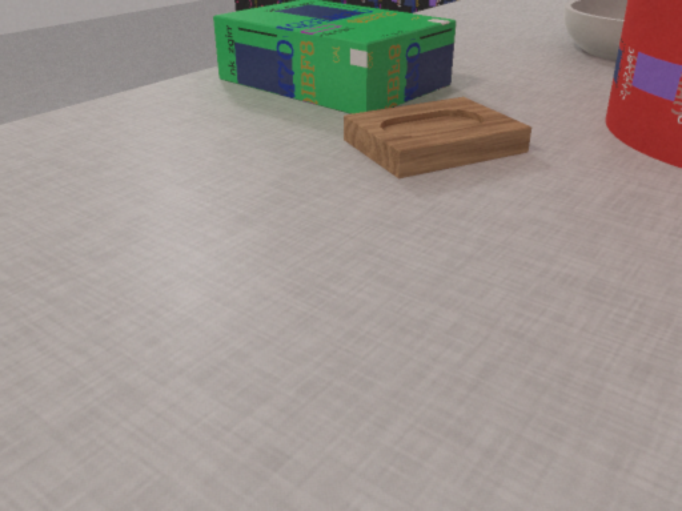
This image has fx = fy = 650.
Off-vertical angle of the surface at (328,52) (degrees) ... 0
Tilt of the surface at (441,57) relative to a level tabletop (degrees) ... 90
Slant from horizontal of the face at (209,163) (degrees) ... 0
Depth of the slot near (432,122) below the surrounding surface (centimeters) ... 0.3
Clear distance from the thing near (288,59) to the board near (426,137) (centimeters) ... 2.3
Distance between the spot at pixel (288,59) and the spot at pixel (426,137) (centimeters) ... 11.7
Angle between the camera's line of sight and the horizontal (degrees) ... 30
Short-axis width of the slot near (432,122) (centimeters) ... 2.6
